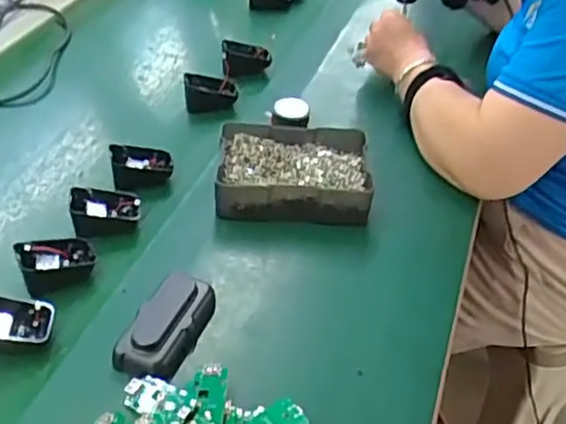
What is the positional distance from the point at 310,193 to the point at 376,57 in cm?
30.1

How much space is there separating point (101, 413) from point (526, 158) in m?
0.49

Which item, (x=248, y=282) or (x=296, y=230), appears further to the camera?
(x=296, y=230)

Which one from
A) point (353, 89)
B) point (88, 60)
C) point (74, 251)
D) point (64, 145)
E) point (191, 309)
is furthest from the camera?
point (88, 60)

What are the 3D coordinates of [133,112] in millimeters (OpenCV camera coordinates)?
(-331, -219, 1475)

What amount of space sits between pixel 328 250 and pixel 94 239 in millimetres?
233

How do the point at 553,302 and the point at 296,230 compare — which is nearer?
the point at 296,230

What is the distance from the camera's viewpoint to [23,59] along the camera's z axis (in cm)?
101.7

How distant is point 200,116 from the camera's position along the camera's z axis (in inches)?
33.67

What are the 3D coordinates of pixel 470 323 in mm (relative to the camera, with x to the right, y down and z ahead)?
(247, 149, 883)

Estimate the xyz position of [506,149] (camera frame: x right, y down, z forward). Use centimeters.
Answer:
(23.2, -6.4, 70.5)

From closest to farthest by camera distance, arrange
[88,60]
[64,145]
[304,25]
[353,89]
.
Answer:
[64,145] → [353,89] → [304,25] → [88,60]

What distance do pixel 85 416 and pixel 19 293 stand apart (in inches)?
5.98

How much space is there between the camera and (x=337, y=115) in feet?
2.89

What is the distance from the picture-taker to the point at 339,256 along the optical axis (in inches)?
26.20

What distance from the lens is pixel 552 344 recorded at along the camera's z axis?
882mm

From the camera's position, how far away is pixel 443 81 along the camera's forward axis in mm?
779

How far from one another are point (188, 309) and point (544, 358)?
1.842 feet

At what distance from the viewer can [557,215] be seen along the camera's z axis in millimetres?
804

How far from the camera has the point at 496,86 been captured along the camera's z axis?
27.75 inches

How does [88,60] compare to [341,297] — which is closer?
[341,297]

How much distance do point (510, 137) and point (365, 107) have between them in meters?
0.23

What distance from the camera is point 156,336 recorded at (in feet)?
1.74
